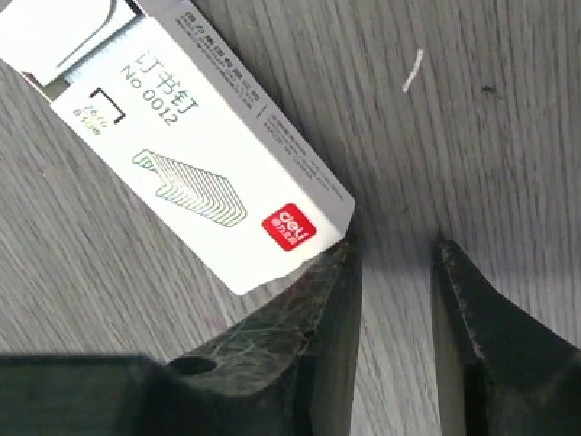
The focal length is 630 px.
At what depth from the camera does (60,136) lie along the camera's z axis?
15.0 cm

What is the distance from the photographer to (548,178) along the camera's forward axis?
0.129 metres

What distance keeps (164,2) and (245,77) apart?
2.0cm

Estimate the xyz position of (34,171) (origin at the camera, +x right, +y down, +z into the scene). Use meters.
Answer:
(-0.058, -0.011, 0.158)

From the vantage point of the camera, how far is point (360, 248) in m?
0.150

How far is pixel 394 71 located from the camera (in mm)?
123

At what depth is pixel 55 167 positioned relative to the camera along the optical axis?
0.156m

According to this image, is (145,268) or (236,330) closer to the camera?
(236,330)

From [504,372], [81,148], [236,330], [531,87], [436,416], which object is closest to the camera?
[504,372]

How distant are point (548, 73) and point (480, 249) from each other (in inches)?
1.82

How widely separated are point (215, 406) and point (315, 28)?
91 mm

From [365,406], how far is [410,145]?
8.8cm

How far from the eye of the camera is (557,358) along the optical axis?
0.073 metres

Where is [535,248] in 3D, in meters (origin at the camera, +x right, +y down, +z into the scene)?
(0.057, 0.007, 0.140)

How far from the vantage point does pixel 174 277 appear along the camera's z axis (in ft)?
0.554

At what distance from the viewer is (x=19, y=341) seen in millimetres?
196

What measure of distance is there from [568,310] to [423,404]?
0.173 feet

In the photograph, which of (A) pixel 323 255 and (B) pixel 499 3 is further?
(A) pixel 323 255

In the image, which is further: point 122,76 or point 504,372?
point 122,76

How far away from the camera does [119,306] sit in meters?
0.179

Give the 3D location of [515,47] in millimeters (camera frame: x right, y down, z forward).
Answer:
(43, -33, 114)

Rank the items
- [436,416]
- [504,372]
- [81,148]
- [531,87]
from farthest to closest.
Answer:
1. [436,416]
2. [81,148]
3. [531,87]
4. [504,372]
